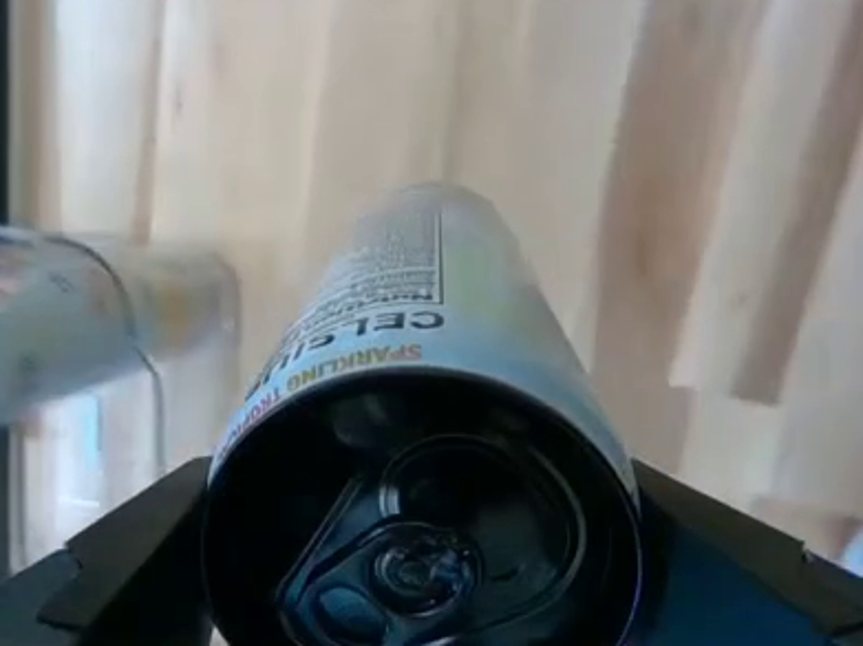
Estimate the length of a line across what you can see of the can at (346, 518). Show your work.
Real size ≈ 5.2 cm
Edge pixels: (207, 592), (588, 392)
Apparent size = √((588 − 207)² + (592 − 392)²) = 430 px
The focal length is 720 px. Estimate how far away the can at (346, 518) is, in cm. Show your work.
Depth = focal length × real size ÷ apparent size = 720 × 5.2 ÷ 430 = 8.7 cm
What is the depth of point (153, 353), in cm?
32.7
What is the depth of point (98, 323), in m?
0.29
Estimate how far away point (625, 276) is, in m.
0.31
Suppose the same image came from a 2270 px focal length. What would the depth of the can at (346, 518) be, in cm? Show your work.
Depth = focal length × real size ÷ apparent size = 2270 × 5.2 ÷ 430 = 27.5 cm
